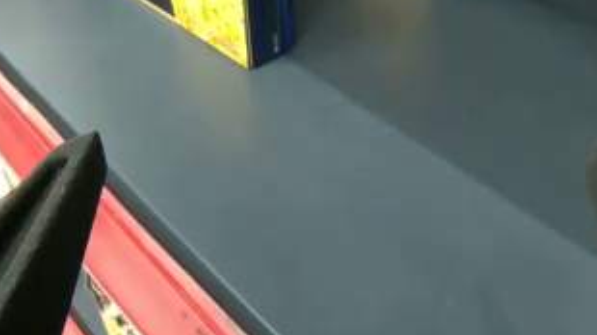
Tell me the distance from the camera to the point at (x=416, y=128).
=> Approximately 32.9cm
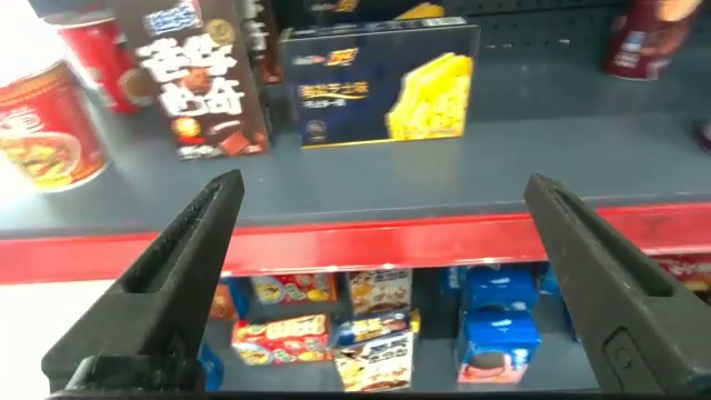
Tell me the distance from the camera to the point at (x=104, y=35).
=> Approximately 36.7cm
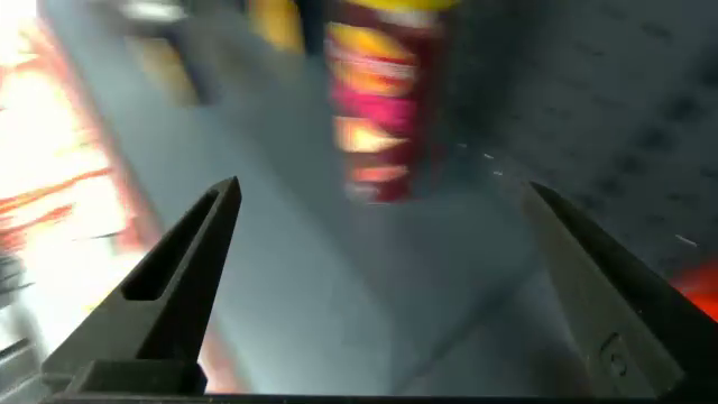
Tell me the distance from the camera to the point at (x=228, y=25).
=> Approximately 54.1cm
